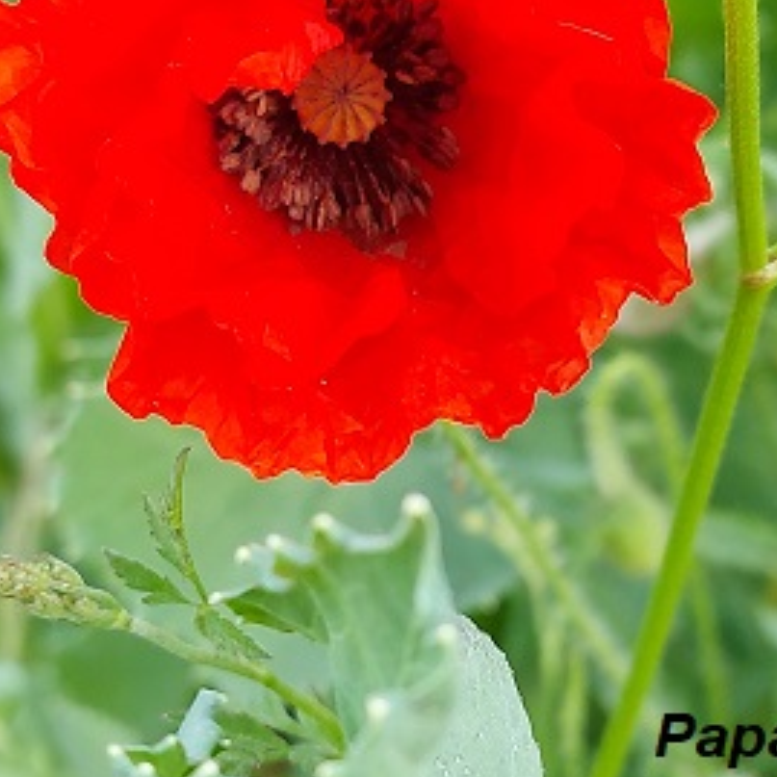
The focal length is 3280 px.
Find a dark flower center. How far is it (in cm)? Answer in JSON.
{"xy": [350, 119], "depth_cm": 30.3}
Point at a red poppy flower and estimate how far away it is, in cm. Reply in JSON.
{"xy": [339, 116], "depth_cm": 30.3}
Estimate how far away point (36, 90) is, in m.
0.277
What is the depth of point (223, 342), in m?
0.285
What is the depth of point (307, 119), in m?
0.303
